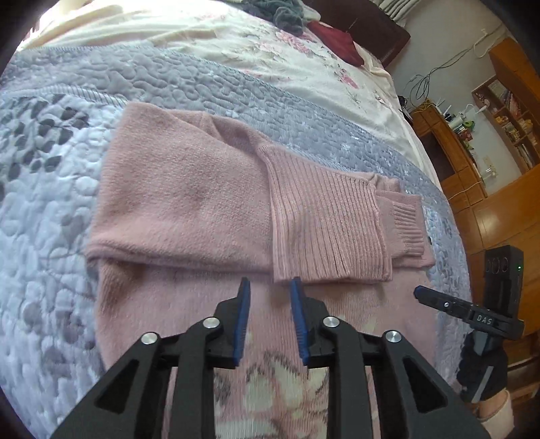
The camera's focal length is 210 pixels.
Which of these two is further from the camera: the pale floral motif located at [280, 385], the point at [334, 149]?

the point at [334, 149]

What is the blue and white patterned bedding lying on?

It is lying on a bed.

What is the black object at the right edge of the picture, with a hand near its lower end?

A black hand-held gripper

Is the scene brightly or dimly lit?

Brightly lit

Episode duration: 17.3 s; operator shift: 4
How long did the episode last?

17.3 s

